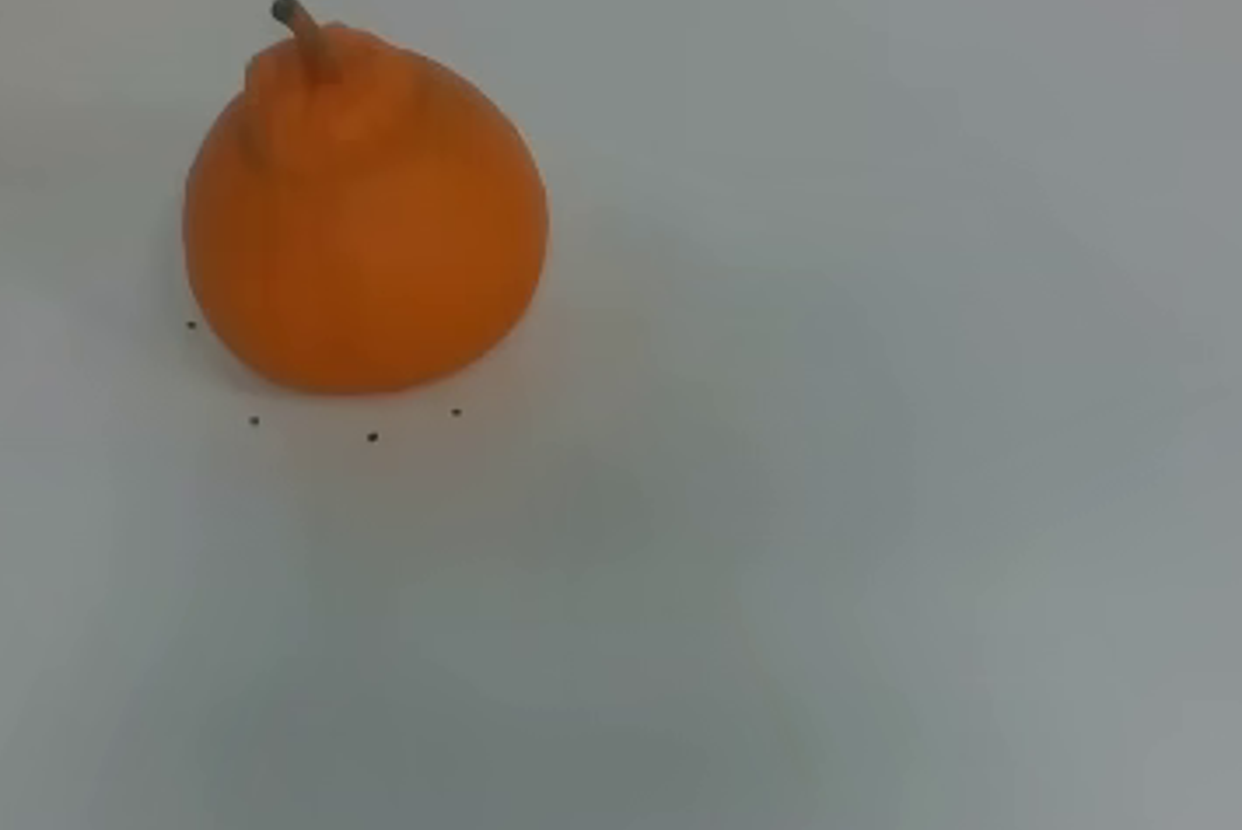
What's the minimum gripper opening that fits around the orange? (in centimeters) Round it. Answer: 8 cm.
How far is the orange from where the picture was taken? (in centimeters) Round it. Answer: 46 cm.
